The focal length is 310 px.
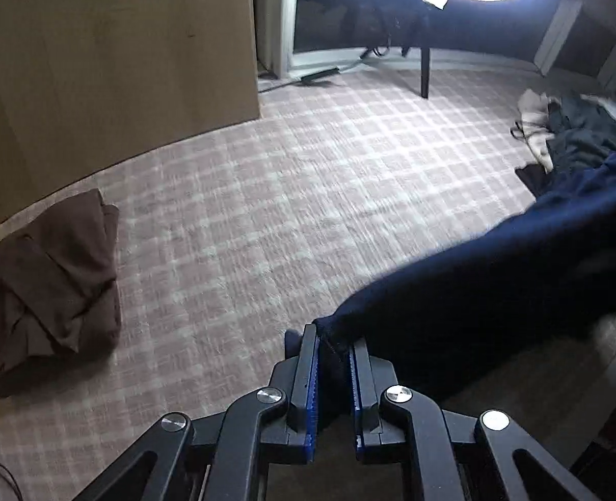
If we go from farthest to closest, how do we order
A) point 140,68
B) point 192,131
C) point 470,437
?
point 192,131 > point 140,68 > point 470,437

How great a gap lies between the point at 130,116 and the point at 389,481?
1.675 ft

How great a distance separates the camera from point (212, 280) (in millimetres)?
303

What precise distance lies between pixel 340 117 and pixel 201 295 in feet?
1.05

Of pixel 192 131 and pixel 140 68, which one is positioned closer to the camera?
pixel 140 68

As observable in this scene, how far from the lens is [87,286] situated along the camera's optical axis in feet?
0.81

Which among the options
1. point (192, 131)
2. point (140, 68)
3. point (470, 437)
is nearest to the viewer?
point (470, 437)

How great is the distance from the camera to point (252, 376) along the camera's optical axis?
25.9 centimetres

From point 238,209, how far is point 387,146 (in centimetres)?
22.5

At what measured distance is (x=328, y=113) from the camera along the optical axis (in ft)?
1.46

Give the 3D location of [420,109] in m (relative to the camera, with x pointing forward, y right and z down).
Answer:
(0.472, 0.187, -0.240)

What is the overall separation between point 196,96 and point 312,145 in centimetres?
17.6

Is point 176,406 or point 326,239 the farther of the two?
point 326,239

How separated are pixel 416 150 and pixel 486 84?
0.38 m

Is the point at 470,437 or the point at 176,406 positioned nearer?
the point at 470,437

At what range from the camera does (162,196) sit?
0.35m

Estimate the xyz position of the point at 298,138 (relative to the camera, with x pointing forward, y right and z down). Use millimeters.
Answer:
(412, -15, -152)

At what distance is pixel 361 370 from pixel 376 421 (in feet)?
0.07

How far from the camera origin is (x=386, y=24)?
511 mm

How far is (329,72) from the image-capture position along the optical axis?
485mm

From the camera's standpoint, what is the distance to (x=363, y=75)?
0.52 meters

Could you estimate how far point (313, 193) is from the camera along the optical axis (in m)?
0.36

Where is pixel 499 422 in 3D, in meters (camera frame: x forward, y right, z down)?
(0.059, 0.046, 0.043)
